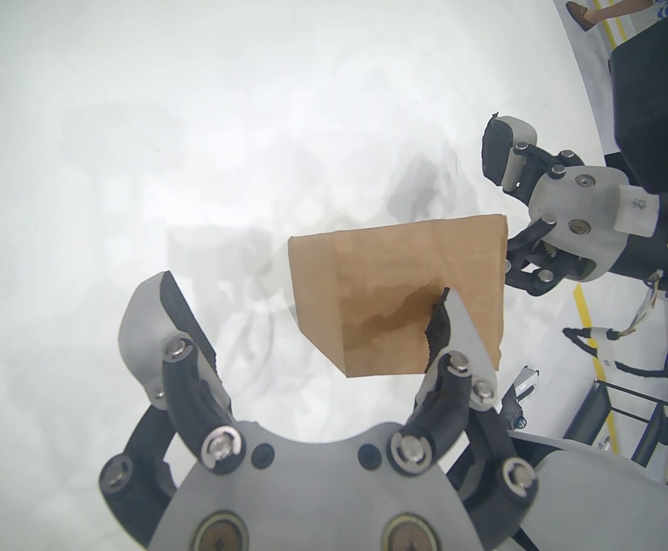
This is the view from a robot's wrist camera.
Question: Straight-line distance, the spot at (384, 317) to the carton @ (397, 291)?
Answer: 15 mm

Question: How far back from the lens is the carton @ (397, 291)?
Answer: 120 mm

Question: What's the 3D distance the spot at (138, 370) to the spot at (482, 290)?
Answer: 149 mm

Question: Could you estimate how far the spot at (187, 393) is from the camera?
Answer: 69 mm

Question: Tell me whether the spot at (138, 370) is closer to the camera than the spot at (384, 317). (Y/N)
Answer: Y

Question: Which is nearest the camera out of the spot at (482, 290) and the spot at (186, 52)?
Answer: The spot at (482, 290)

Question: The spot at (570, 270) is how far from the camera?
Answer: 142 mm

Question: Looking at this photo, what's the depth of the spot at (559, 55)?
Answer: 312 mm

